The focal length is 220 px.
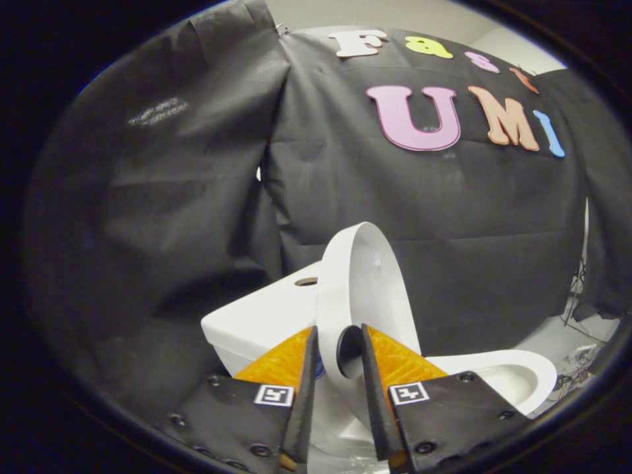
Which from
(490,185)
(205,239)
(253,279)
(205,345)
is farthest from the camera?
(490,185)

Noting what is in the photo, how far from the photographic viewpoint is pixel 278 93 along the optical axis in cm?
57.0

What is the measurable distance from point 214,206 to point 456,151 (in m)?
0.703

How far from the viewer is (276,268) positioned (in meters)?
0.574

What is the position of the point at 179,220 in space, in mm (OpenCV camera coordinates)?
(-233, -33, 313)

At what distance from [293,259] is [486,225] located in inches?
25.30

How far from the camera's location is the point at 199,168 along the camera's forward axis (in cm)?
36.7

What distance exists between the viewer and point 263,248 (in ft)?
1.780

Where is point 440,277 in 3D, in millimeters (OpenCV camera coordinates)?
(396, 148, 600)

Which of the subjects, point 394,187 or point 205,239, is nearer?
point 205,239

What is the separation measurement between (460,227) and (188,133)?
776 millimetres

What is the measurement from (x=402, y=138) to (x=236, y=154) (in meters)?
0.487

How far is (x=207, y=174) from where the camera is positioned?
38.7 cm

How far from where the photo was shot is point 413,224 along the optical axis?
0.602 metres

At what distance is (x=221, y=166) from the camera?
16.76 inches

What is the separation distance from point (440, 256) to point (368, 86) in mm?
719

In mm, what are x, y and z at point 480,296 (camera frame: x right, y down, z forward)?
(571, 239, 569)

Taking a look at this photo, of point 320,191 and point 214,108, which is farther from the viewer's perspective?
point 320,191

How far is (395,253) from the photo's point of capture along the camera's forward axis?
624 millimetres

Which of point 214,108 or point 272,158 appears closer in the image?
point 214,108

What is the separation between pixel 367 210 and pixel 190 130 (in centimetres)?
53.4

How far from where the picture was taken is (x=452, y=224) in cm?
57.0

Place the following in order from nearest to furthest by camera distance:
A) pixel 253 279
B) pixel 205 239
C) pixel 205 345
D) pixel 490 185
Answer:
1. pixel 205 345
2. pixel 205 239
3. pixel 253 279
4. pixel 490 185
